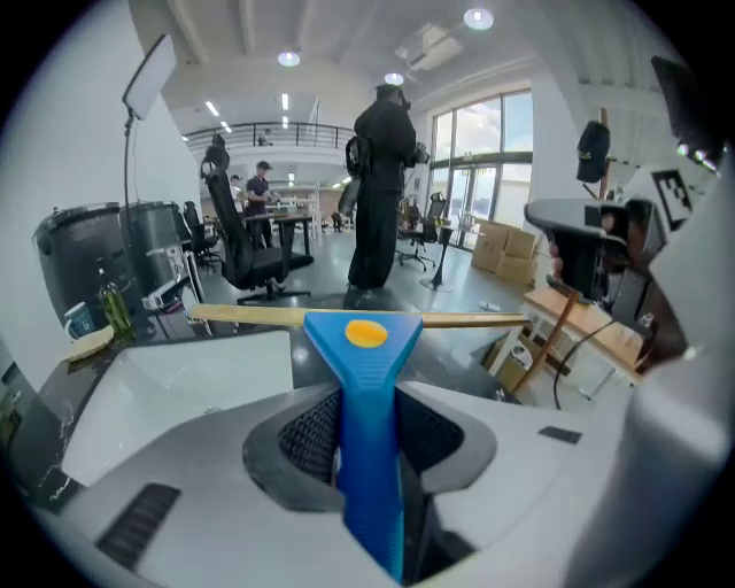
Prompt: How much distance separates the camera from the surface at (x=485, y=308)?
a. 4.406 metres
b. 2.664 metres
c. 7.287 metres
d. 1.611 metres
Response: d

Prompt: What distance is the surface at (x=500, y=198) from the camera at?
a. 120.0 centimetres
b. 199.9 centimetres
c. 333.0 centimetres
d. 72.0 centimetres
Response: c

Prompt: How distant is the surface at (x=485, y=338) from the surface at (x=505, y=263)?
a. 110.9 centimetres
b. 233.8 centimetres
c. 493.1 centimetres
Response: b

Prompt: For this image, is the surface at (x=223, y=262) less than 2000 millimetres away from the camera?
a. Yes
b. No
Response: a

